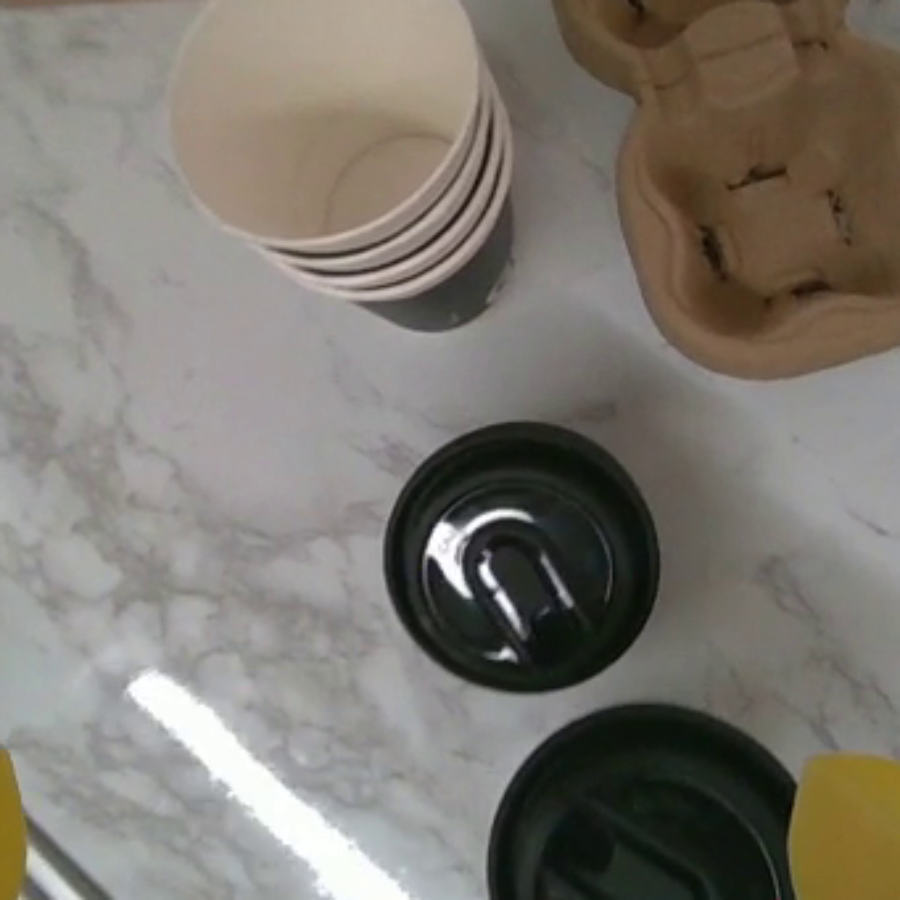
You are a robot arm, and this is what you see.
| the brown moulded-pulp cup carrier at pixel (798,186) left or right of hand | Right |
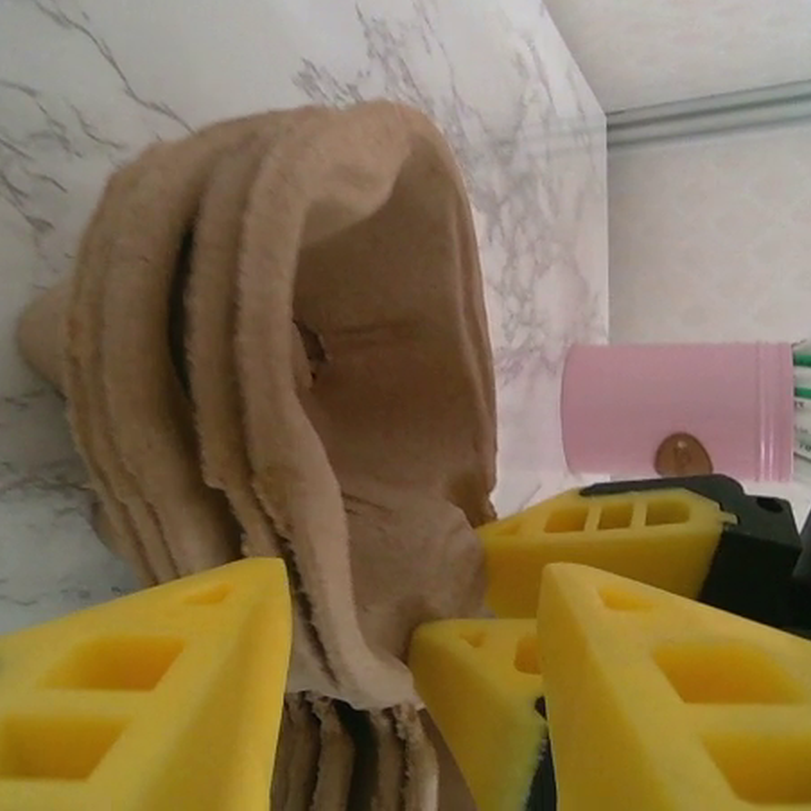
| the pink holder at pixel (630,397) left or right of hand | Right |
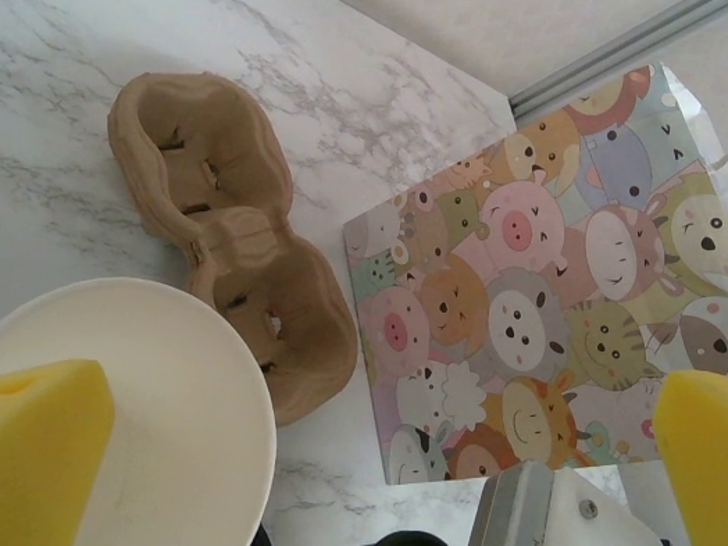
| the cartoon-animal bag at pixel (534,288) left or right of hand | Right |
